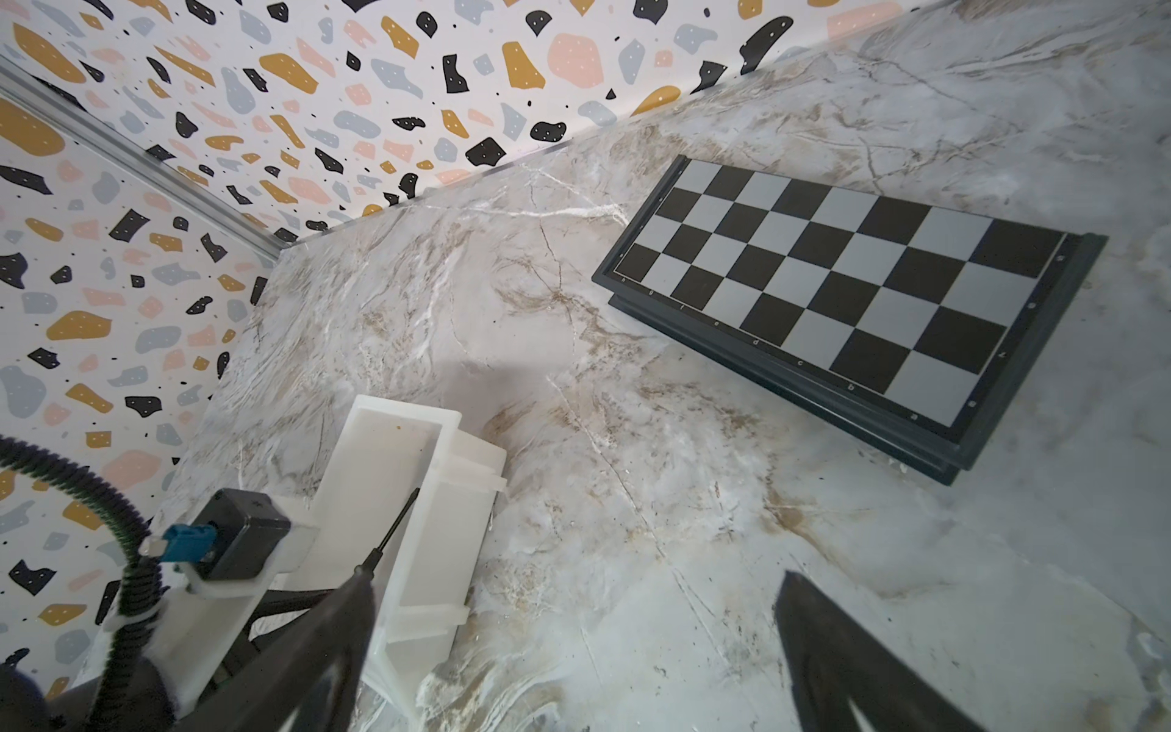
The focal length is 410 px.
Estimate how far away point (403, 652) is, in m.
0.260
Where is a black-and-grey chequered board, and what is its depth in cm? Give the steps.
Pixel: (884, 288)
Opposite edges: (678, 178), (1004, 335)
Size in pixels = sqrt((1004 - 678)^2 + (335 - 178)^2) = 362 px
Physical size: about 22.1 cm
Distance from the camera = focal length * physical size / size in pixels = 410 * 22.1 / 362 = 25.0 cm
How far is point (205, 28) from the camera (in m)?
0.469
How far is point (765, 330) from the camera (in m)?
0.251
